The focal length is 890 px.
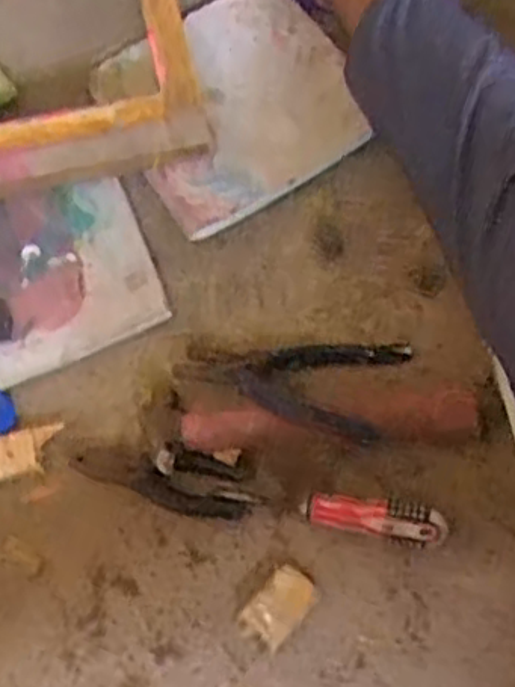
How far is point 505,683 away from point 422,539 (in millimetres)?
110

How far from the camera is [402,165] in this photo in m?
0.806

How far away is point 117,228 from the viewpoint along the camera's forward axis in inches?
31.27

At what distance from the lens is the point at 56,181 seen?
0.801 meters

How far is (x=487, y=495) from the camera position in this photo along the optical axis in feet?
2.256

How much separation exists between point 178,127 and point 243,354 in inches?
7.79

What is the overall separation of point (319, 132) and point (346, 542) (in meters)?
0.420

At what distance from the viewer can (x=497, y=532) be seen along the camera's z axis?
67.5cm

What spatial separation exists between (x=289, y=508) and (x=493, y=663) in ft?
0.595

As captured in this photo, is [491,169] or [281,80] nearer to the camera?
[491,169]

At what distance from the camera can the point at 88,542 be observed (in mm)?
696

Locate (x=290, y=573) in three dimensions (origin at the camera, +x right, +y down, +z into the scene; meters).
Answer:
(0.025, 0.170, 0.668)

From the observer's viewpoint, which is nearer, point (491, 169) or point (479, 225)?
point (479, 225)

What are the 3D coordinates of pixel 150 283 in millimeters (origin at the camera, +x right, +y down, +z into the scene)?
(-92, -52, 769)

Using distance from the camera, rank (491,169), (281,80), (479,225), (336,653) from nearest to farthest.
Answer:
(336,653), (479,225), (491,169), (281,80)

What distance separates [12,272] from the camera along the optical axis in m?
0.775

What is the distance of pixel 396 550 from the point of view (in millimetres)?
672

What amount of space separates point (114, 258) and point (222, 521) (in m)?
0.251

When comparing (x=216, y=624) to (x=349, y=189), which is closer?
(x=216, y=624)

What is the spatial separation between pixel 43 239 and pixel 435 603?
0.446 metres

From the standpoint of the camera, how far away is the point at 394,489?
27.42 inches

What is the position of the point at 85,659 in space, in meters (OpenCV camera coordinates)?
(-0.126, 0.230, 0.660)

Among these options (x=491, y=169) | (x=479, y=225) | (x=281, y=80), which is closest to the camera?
(x=479, y=225)
